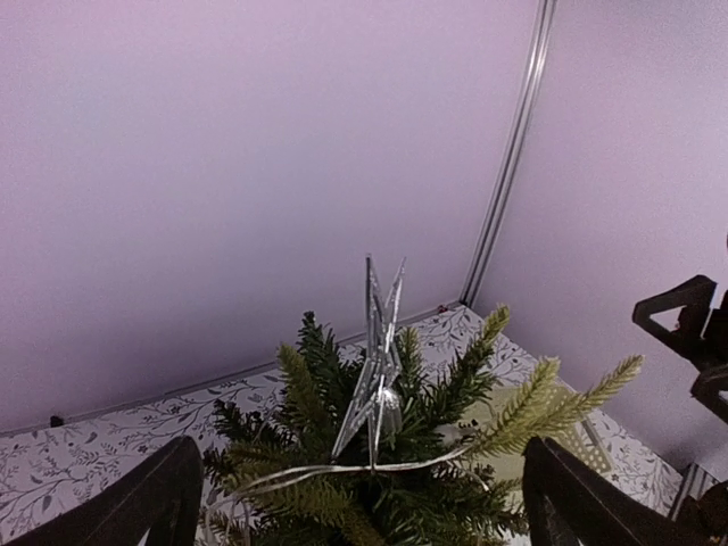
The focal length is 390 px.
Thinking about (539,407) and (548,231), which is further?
(548,231)

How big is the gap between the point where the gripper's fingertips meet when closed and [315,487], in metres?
0.099

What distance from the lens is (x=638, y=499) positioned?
19.46 inches

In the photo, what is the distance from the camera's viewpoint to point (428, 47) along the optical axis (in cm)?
57.6

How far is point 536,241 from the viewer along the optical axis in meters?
0.855

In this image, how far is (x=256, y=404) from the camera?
61.1 centimetres

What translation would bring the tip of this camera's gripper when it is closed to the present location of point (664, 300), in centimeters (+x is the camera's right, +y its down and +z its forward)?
(22.2, -2.8, 12.9)

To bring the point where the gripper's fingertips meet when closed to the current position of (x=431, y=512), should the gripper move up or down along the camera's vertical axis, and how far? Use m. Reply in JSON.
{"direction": "down", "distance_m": 0.085}

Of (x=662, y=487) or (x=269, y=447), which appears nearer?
(x=269, y=447)

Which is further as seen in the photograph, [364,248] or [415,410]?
[364,248]

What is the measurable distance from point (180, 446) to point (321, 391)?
13.0cm

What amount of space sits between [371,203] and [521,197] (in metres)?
0.417

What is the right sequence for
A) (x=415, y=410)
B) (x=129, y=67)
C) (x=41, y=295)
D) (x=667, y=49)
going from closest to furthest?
(x=415, y=410) → (x=129, y=67) → (x=41, y=295) → (x=667, y=49)

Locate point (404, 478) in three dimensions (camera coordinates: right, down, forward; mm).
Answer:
(25, 121, 200)

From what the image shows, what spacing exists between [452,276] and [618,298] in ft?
1.357

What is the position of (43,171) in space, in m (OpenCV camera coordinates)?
(-0.373, -0.114, 0.342)

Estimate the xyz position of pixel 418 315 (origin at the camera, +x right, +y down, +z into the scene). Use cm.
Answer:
(13.8, 11.5, 92.1)

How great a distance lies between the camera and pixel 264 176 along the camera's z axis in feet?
1.746

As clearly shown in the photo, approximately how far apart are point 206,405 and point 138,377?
0.125 meters

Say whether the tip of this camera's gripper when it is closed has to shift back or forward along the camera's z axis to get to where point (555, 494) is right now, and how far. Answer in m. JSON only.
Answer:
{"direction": "back", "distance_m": 0.020}

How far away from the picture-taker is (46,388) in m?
0.451

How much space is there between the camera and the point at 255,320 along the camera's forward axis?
64.9 centimetres

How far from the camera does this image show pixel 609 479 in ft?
1.770

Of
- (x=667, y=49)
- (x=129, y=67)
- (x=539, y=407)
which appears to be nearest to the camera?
(x=539, y=407)

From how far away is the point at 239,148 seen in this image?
48.8 centimetres

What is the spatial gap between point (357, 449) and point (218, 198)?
0.430m

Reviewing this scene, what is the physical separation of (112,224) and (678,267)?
0.954 m
